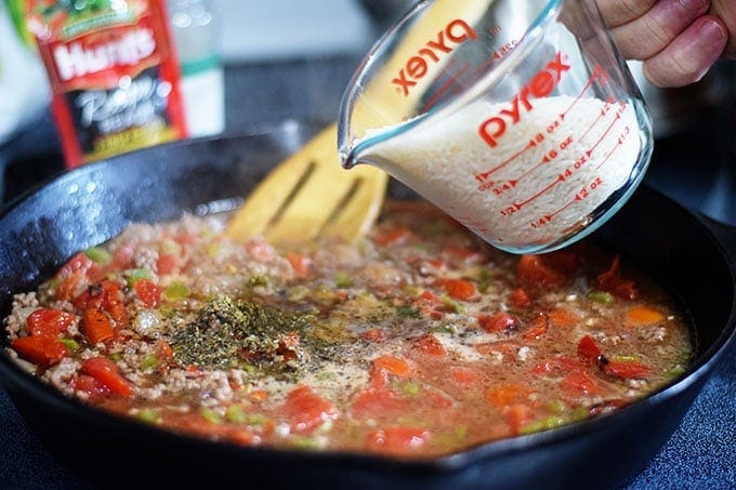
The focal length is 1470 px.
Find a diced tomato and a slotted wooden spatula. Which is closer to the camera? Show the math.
Diced tomato: at (397, 439), depth: about 44.7 cm
Slotted wooden spatula: at (312, 198), depth: about 60.9 cm
Depths: 44.7 < 60.9
Closer to the camera: diced tomato
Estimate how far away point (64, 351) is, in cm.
49.9
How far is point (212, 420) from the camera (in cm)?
45.8
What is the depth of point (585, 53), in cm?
46.2
